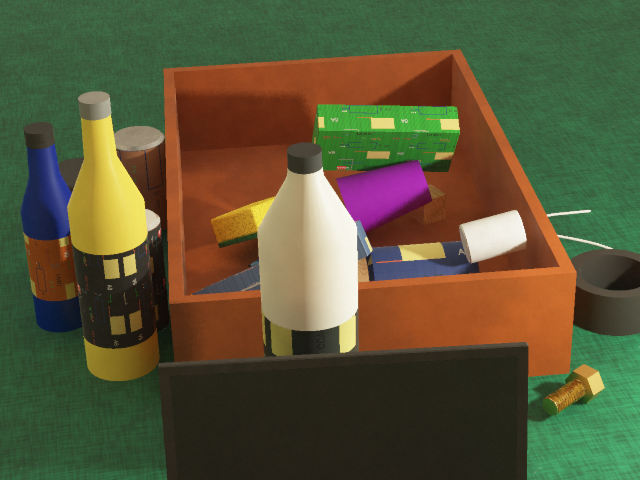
So how far away from us is the bottle at (111, 254) in this picture? Reply in plain English. -> From where the picture was taken, the bottle at (111, 254) is about 139 cm away.
In the real world, how wide is the bottle at (111, 254)? Reply in plain English. -> In reality, the bottle at (111, 254) is 7 cm wide.
The bolt at (575, 390) — depth? Reply in plain English. -> The range from the camera to the bolt at (575, 390) is 139 cm.
